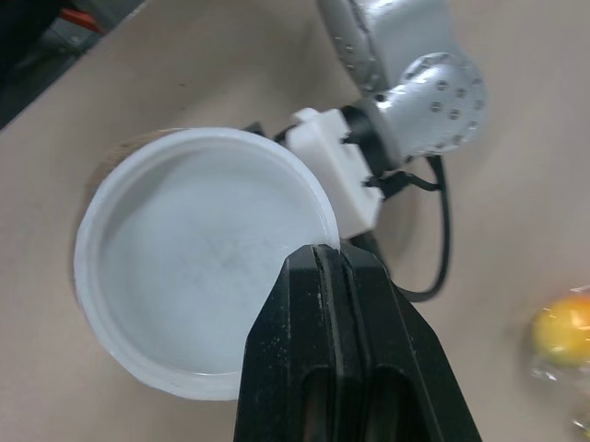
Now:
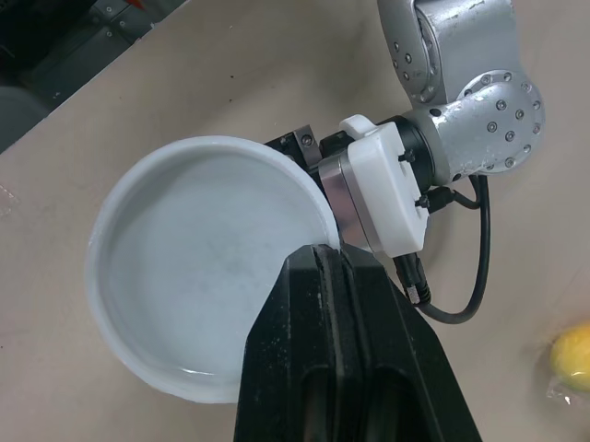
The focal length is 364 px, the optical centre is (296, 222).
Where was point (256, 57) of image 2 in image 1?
[208, 62]
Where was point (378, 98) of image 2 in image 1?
[331, 93]
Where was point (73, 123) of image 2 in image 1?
[28, 137]
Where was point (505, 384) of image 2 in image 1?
[489, 366]
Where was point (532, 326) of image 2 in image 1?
[509, 306]
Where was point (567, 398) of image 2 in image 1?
[551, 376]
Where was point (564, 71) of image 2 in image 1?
[512, 57]
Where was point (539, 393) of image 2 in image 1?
[524, 373]
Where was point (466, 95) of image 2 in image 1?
[407, 78]
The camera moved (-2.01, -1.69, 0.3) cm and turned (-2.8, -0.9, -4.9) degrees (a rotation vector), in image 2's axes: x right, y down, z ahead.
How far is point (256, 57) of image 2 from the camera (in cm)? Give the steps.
In image 1: (208, 62)
Lens distortion: small
Corrected for the turn = (208, 62) rotated by (2.8, 0.9, 4.9) degrees = (227, 34)
Parallax in x = 227 - 256 = -29 px
Pixels from centre = 227 - 296 = -69 px
Depth = (focal length * move right - pixels from centre * move ahead) / parallax = (364 * (-2.01) - (-69) * 0.3) / (-29) = (-731.64 - (-20.7)) / (-29) = -710.94 / (-29) = 24.5 cm
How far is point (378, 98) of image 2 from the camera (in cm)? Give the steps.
In image 1: (331, 93)
Lens distortion: small
Corrected for the turn = (331, 93) rotated by (2.8, 0.9, 4.9) degrees = (349, 76)
Parallax in x = 349 - 378 = -29 px
Pixels from centre = 349 - 296 = 53 px
Depth = (focal length * move right - pixels from centre * move ahead) / parallax = (364 * (-2.01) - 53 * 0.3) / (-29) = (-731.64 - 15.9) / (-29) = -747.54 / (-29) = 25.8 cm
